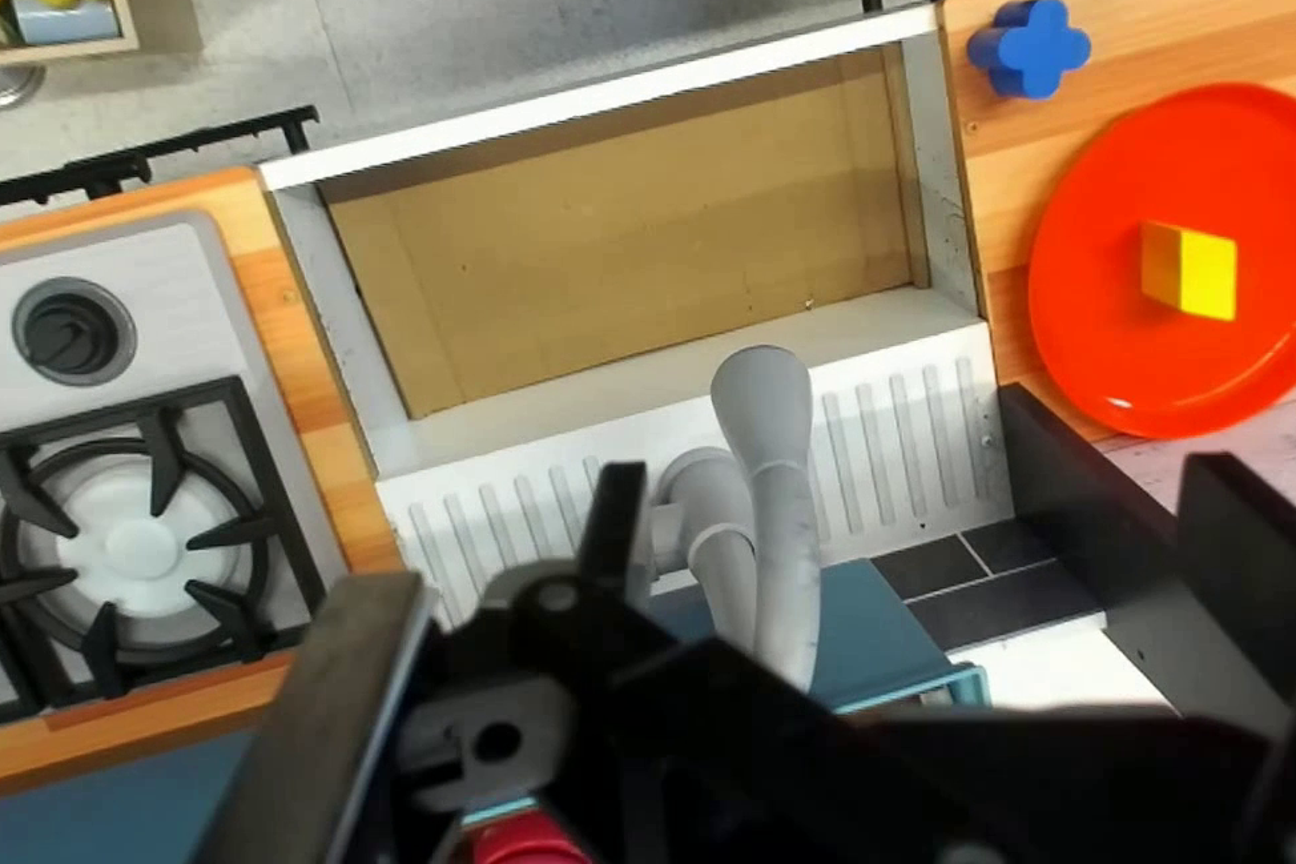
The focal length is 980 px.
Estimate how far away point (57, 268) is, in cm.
43.8
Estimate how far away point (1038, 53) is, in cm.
41.4
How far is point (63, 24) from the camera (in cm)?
80.4
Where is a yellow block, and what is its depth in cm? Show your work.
Pixel: (1186, 256)
Edge pixels: (1140, 261), (1235, 280)
Size in the image = √((1235 - 1140)² + (280 - 261)²) = 97 px
Physical size ≈ 4.5 cm
Depth = focal length · physical size / size in the image = 980 · 4.5 / 97 = 45.5 cm
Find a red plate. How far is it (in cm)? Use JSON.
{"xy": [1222, 163], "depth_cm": 48.0}
